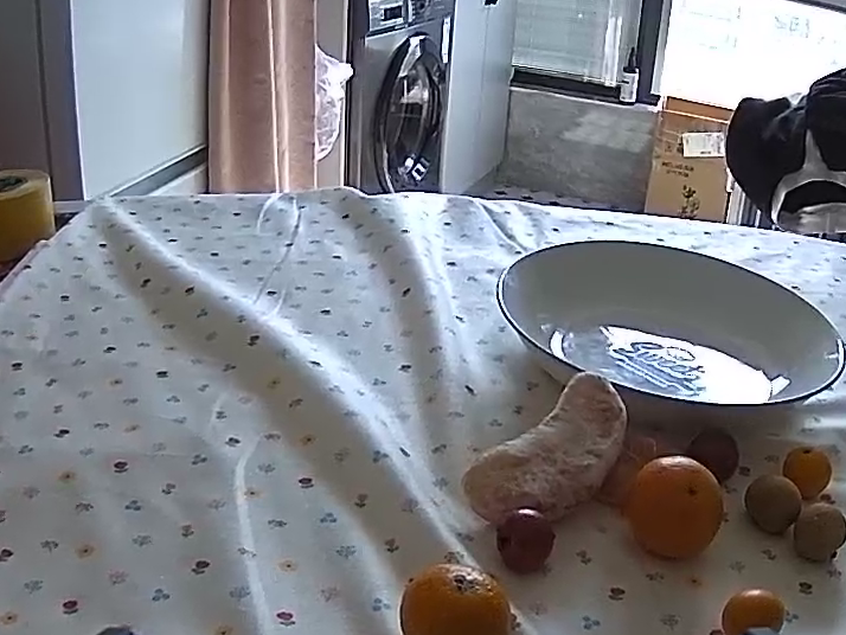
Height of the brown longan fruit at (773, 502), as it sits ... 1.9 cm
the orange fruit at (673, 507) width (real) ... 4.4 cm
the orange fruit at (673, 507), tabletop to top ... 3.7 cm
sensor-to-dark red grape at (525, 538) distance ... 36.0 cm
